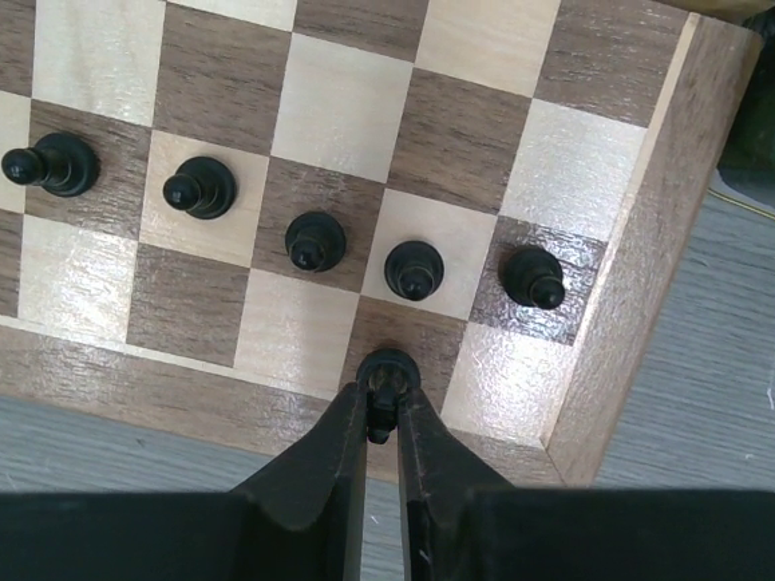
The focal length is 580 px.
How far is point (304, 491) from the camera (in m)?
0.079
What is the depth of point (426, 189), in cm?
15.1
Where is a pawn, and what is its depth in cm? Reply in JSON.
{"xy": [54, 166], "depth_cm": 13.8}
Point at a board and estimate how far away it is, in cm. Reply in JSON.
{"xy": [487, 127], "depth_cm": 14.6}
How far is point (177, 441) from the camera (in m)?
0.199
